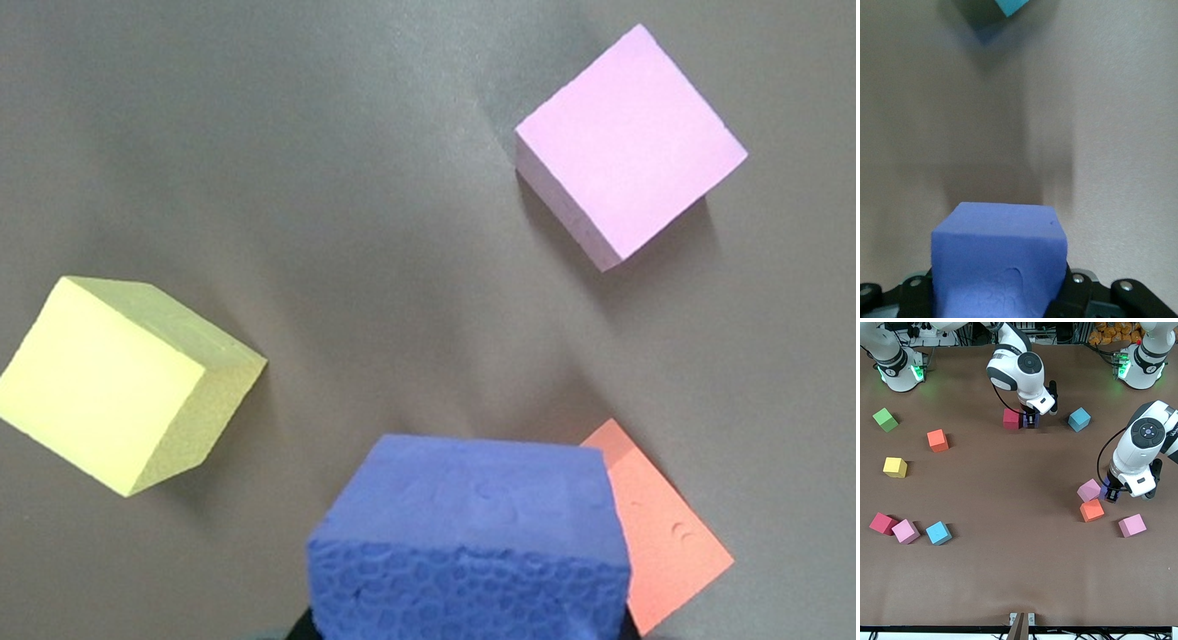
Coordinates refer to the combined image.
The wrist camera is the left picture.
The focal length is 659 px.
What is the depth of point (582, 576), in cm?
11.5
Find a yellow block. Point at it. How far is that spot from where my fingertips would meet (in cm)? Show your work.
Where the fingertips would meet: at (476, 620), depth ≈ 16.4 cm
Yellow block: at (123, 385), depth ≈ 24.2 cm
Forward = object depth − fingertip depth = 24.2 − 16.4 = 7.8 cm
Right of the fingertips ≈ -13.6 cm
Down from the fingertips ≈ -5.8 cm
Distance = √(forward² + right² + down²) = √(7.8² + (-13.6)² + (-5.8)²) = 16.7 cm
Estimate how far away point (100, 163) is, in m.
0.294
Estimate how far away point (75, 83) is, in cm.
29.1
